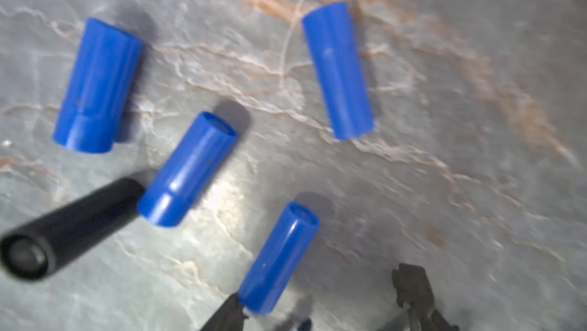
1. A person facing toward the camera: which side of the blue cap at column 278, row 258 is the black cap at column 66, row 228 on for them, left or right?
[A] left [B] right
B
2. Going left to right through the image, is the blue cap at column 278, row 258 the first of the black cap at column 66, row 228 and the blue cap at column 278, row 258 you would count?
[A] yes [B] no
B
